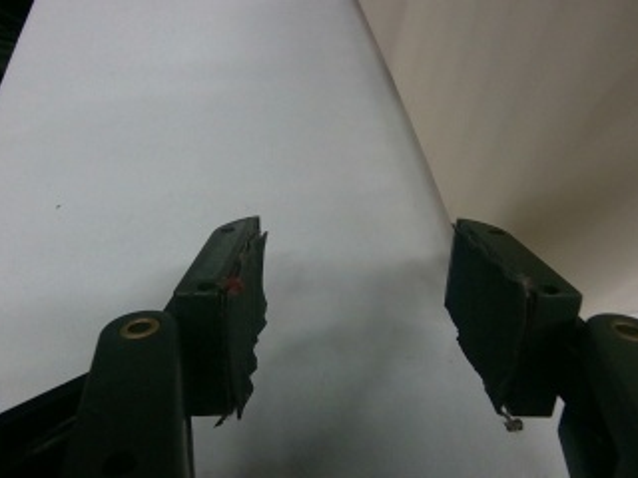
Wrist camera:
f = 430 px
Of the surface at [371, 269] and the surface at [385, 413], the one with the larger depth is the surface at [371, 269].
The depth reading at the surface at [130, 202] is 0.150 meters.
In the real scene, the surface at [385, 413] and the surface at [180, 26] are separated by 0.201 meters, point to point.
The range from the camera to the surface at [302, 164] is 0.163 meters.
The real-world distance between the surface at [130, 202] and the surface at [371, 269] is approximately 0.086 meters.
